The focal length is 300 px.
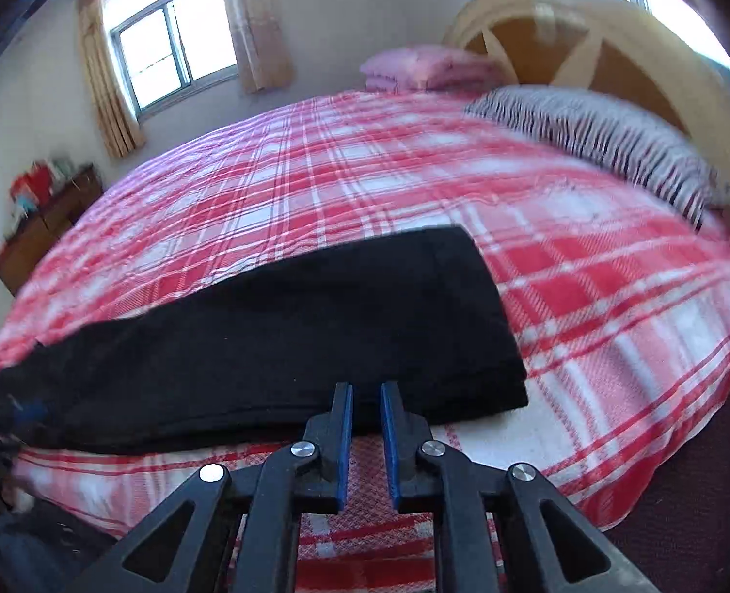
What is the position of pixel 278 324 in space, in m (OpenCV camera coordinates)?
(-0.049, 0.016, 0.165)

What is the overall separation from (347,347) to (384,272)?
4.7cm

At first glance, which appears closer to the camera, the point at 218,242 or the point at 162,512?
the point at 162,512

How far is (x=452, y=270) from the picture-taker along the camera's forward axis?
0.152 meters

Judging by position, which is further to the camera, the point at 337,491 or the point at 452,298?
the point at 452,298

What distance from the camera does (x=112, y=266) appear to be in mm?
373

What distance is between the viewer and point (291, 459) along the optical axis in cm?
6.9

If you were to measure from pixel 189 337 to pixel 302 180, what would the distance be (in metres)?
0.315

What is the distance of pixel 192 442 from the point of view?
0.426ft

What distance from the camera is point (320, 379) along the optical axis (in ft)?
0.434

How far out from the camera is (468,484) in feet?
0.195

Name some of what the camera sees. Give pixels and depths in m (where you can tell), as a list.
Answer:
- striped pillow (601, 138)
- pants (286, 338): 0.156 m
- wooden dresser (39, 231)
- folded pink blanket (423, 67): 0.827 m

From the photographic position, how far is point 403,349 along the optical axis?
0.427ft

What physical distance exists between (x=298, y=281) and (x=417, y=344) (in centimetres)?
8.7

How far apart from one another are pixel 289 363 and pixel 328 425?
61 mm

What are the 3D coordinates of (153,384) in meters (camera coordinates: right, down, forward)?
(-0.146, 0.059, 0.161)

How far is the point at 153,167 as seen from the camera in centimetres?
95.6

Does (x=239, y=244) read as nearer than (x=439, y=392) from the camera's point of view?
No
